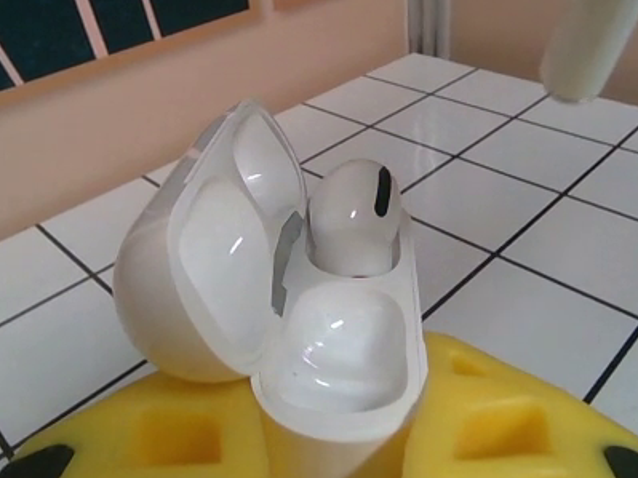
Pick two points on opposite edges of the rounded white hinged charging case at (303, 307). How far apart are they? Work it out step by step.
Real size ≈ 3.9 cm
Endpoints: (155, 196), (419, 394)
Apparent size = √((419 − 155)² + (394 − 196)²) = 330 px
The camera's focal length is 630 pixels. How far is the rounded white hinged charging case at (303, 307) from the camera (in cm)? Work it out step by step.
Distance = focal length × real size ÷ apparent size = 630 × 3.9 ÷ 330 = 7.4 cm
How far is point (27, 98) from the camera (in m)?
0.49
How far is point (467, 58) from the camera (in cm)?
81.4
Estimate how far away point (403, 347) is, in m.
0.08
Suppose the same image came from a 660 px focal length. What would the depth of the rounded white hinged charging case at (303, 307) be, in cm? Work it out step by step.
Distance = focal length × real size ÷ apparent size = 660 × 3.9 ÷ 330 = 7.8 cm
